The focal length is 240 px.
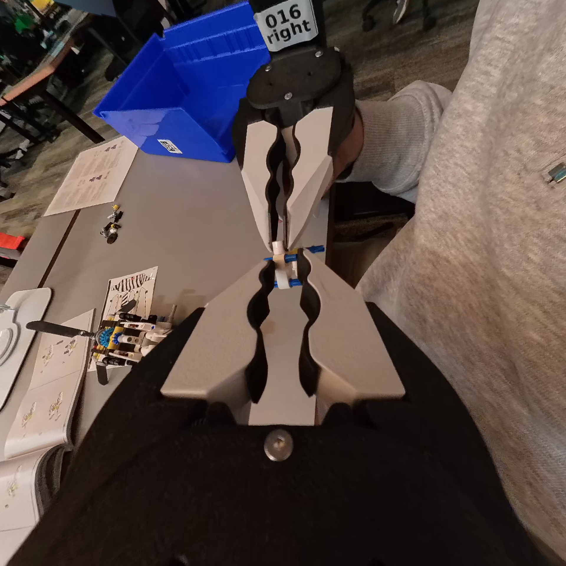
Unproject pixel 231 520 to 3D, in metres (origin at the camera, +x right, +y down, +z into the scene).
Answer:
(-0.009, 0.040, 0.040)

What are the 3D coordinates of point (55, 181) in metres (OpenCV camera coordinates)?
(-2.590, -1.158, 2.708)

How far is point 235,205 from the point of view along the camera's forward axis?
34.7 cm

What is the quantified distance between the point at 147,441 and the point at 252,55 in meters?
0.557

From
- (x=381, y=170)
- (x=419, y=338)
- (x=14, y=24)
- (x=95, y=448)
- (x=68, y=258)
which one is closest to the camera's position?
(x=95, y=448)

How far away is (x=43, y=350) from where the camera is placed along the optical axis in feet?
1.286

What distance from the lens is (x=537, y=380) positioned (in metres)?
0.088

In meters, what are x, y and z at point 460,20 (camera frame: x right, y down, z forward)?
(0.942, -1.389, 1.258)

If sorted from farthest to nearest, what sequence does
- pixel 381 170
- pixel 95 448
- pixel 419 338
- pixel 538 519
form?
pixel 381 170, pixel 419 338, pixel 538 519, pixel 95 448

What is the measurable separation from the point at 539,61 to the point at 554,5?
31 mm

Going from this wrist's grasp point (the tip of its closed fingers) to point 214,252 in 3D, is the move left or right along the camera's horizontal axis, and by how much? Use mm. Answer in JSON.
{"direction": "left", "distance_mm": 96}

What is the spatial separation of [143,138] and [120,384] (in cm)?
53.5

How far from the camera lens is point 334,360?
73 millimetres

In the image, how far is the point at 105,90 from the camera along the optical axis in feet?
10.584

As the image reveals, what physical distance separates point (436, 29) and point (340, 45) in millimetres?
583

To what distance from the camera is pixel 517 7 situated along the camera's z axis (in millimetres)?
122

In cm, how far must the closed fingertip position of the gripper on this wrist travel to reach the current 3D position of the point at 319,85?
12.8

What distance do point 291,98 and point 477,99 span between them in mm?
117

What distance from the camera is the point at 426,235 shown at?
0.537ft

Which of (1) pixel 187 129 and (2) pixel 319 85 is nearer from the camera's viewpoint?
(2) pixel 319 85

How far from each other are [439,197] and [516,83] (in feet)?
0.206

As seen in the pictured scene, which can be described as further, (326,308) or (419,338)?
(419,338)

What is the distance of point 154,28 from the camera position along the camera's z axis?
174.0 centimetres

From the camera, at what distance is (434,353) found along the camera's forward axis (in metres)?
0.141

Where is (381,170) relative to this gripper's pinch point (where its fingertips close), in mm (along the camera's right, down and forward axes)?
(110, -111, 111)

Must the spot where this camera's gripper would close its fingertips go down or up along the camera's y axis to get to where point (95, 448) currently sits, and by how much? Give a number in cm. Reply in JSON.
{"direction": "down", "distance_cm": 5.1}

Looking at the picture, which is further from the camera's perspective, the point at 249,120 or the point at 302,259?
the point at 249,120
